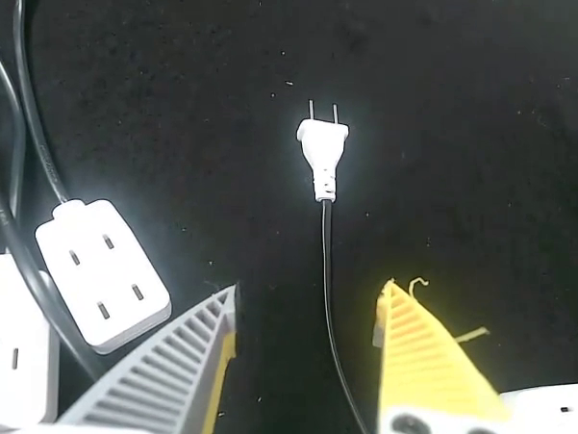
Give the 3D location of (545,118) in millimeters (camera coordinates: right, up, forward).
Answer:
(160, 61, 276)

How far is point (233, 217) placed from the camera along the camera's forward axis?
0.648ft

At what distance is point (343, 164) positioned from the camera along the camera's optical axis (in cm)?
22.4

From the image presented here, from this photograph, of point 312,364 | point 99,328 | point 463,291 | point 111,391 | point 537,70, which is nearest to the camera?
point 111,391

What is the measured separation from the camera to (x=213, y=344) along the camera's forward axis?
10.3cm

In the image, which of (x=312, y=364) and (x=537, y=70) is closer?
(x=312, y=364)

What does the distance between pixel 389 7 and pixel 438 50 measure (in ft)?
0.14

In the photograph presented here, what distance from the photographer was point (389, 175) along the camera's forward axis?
22.9 cm

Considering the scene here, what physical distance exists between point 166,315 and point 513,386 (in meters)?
0.15

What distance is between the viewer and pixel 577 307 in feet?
0.73

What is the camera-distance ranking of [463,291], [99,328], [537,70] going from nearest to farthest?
1. [99,328]
2. [463,291]
3. [537,70]

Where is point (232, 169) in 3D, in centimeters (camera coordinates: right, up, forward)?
(-2.7, 2.2, 20.8)

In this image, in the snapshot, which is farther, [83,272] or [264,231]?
[264,231]

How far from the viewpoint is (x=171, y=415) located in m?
0.08

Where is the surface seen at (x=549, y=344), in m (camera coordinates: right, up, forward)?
(0.123, -0.060, 0.209)

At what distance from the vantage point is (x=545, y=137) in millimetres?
269

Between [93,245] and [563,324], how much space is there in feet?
0.71

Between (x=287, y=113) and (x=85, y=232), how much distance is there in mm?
117

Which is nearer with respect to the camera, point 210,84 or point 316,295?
point 316,295

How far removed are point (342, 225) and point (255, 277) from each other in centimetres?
5.0

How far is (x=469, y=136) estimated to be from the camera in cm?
25.4

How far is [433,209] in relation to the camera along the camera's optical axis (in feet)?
0.74

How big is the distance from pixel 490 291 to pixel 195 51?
0.632ft
